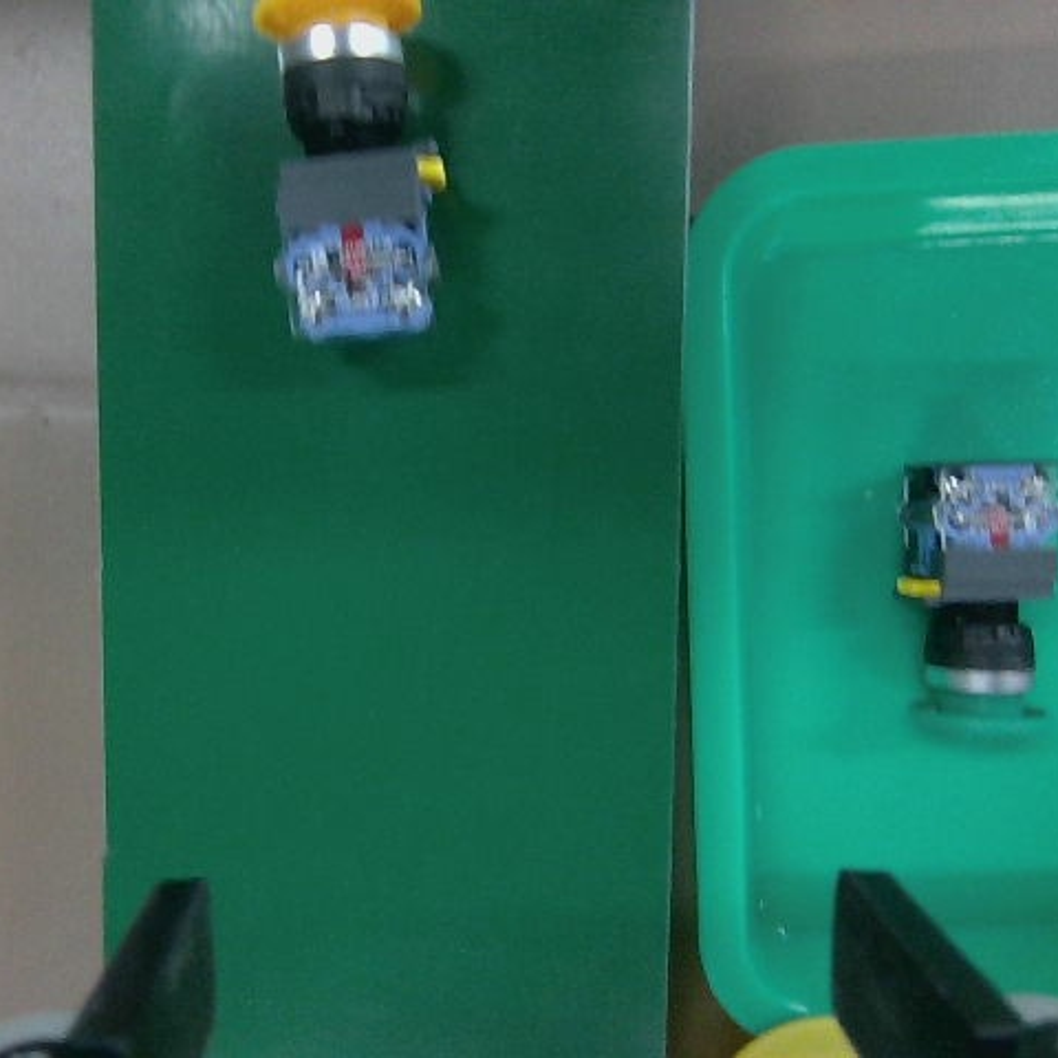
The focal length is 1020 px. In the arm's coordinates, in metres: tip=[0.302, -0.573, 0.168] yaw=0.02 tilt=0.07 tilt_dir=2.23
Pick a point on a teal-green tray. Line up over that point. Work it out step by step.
Teal-green tray: pixel (909, 303)
Spot straight below the gripper: (507, 746)
Error right in the image ≈ 0.125 m
Error up in the image ≈ 0.121 m
Image right, in the arm's axes = (cos(yaw), sin(yaw)) = (cos(0.02), sin(0.02)) = (1.000, 0.020)
Image up, in the arm's axes = (-sin(yaw), cos(yaw)) = (-0.020, 1.000)
Move = error right × image right + error up × image up = 0.125 × (1.000, 0.020) + 0.121 × (-0.020, 1.000) = (0.123, 0.123) m
Target = tip + move = (0.302, -0.573) + (0.123, 0.123) = (0.425, -0.450) m
Length of the move = √(0.123² + 0.123²) = 0.174 m
Lined up to begin with (within 0.02 m)? 0.174 ≥ 0.02, so no
